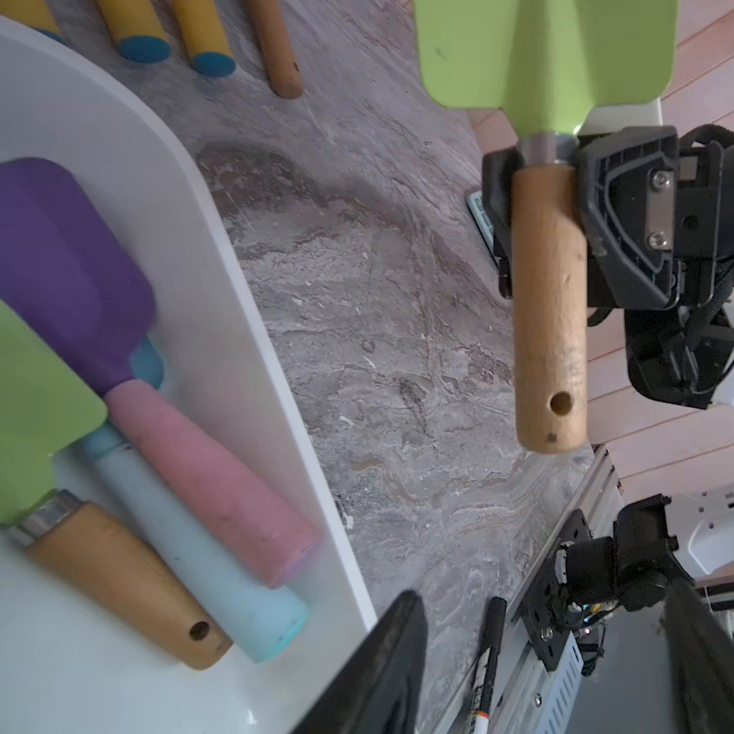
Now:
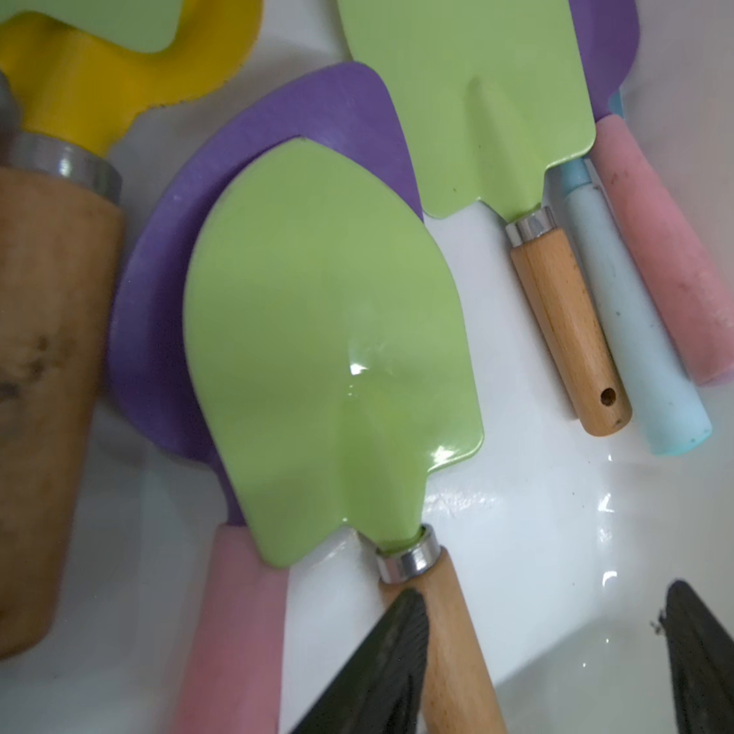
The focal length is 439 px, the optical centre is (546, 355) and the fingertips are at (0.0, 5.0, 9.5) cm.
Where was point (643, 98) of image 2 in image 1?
[176, 340]
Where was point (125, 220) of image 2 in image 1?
out of view
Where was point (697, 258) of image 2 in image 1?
[234, 487]
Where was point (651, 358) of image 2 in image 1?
[222, 584]
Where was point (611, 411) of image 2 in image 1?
[207, 642]
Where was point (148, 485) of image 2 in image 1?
out of view
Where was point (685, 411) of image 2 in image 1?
[268, 615]
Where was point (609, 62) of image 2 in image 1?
[123, 326]
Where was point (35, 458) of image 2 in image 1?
out of view
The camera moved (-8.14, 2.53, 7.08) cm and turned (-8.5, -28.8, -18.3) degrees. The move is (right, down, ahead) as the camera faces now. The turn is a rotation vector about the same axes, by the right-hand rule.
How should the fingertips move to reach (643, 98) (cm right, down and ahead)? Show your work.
Same point in image 1: (176, 340)
Lens distortion: small
With the camera's turn undone = (176, 340) rotated by (8.5, 28.8, 18.3) degrees = (477, 221)
Shift in x = 477 - 643 = -166 px
Pixels from centre = 477 - 546 = -69 px
Depth = (focal length · move right - pixels from centre · move ahead) / shift = (439 · (-8.14) - (-69) · 7.08) / (-166) = (-3573.46 - (-488.52)) / (-166) = -3084.94 / (-166) = 18.6 cm
Right of the camera ≈ 4.1 cm
Down from the camera ≈ -10.3 cm
Offset = (right, down, depth) - fingertips = (4.1, -10.3, 18.6) - (0.0, 5.0, 9.5) = (4.1, -15.3, 9.1) cm
Between the fingers? no
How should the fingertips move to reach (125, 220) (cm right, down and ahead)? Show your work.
Same point in image 1: out of view, so can't triangulate
Depth ≈ 10.1 cm
Right of the camera ≈ -9.7 cm
Down from the camera ≈ -2.9 cm
Offset = (right, down, depth) - fingertips = (-9.7, -2.9, 10.1) - (0.0, 5.0, 9.5) = (-9.7, -7.9, 0.6) cm
Between the fingers? no
